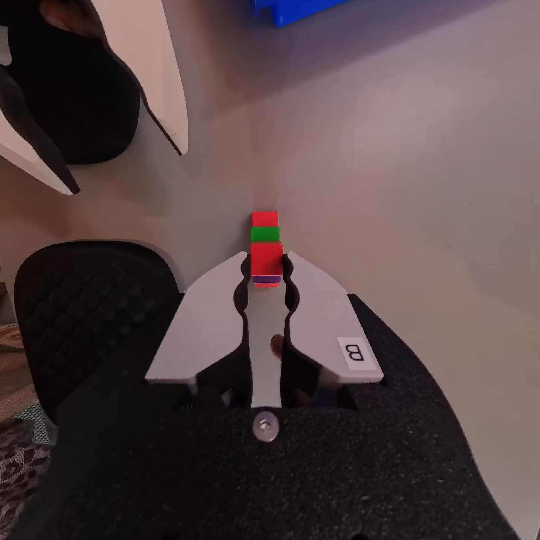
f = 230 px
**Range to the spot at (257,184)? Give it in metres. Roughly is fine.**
approximately 0.19 m

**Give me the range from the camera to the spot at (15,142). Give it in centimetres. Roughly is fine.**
approximately 9 cm

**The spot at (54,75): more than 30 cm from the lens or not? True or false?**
false

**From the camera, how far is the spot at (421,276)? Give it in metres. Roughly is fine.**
approximately 0.21 m

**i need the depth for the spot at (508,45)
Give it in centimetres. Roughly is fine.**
approximately 17 cm

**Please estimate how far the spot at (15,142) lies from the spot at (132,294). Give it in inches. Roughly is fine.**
approximately 5 in

